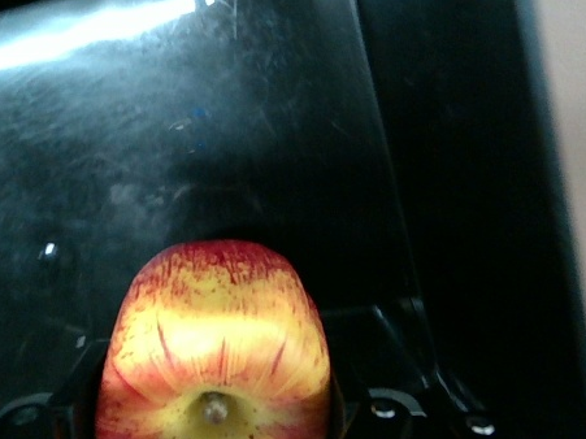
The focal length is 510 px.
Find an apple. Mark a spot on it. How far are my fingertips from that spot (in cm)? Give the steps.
Where the fingertips would meet: at (219, 360), depth ≈ 16.4 cm
Apple: at (216, 382), depth ≈ 12.3 cm
Ahead = object depth − fingertip depth = 12.3 − 16.4 = -4.1 cm
Right of the fingertips ≈ 0.2 cm
Down from the fingertips ≈ -1.0 cm
Distance = √(ahead² + right² + down²) = √((-4.1)² + 0.2² + (-1.0)²) = 4.2 cm
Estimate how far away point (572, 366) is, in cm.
13.8
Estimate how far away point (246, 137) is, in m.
0.209
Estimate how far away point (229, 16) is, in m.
0.202
